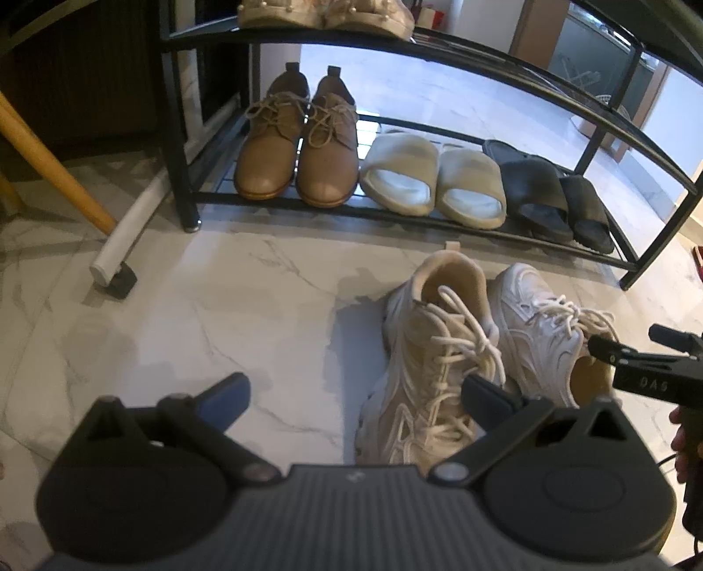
> i need the depth for pixel column 295, row 298
Report lengths in cm. Number only.
36.5
> Estimate the camera's range to pixel column 81, row 332. Report lengths in cm. Number only.
29.4
> Depth check: is pixel column 527, row 109 in front of pixel column 87, row 341 from the camera's point of view? Write 1 for yes and 0 for no.
0
